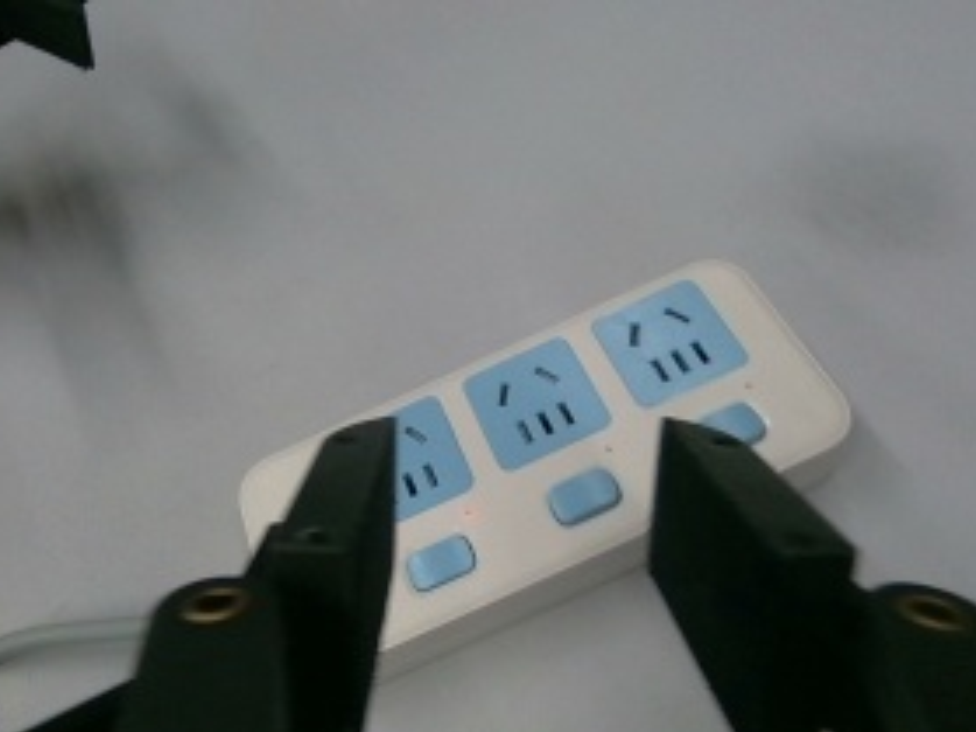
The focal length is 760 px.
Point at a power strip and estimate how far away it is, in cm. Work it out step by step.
Position in the image: (526, 450)
Opposite edges: (525, 343), (628, 569)
Apparent span = sqrt((628 - 525)^2 + (569 - 343)^2) = 248 px
Actual span: about 7.2 cm
Distance = focal length * actual span / apparent span = 760 * 7.2 / 248 = 22.1 cm
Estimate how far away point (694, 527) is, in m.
0.093
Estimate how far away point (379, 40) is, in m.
0.378
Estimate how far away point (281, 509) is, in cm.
22.3
